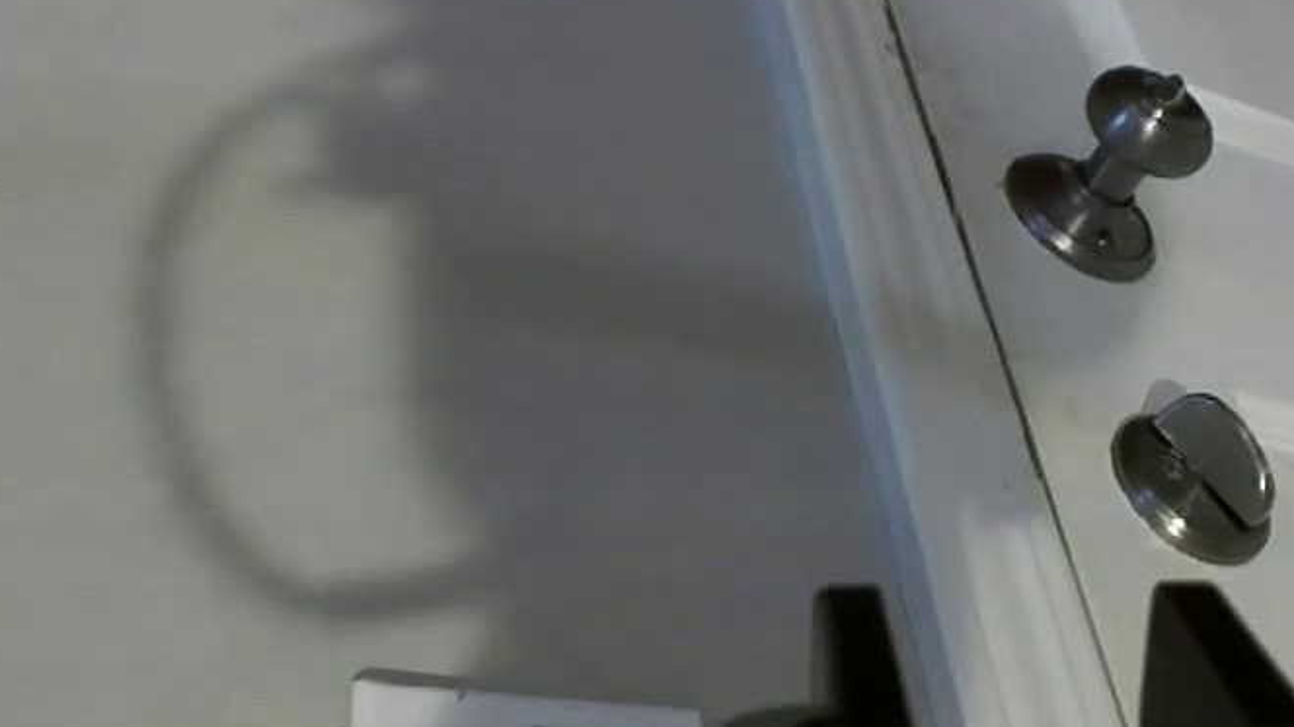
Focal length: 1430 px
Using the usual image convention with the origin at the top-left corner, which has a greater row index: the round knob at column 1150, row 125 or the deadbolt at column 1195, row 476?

The deadbolt

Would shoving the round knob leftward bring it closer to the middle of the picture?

Yes

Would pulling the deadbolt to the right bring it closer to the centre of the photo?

No

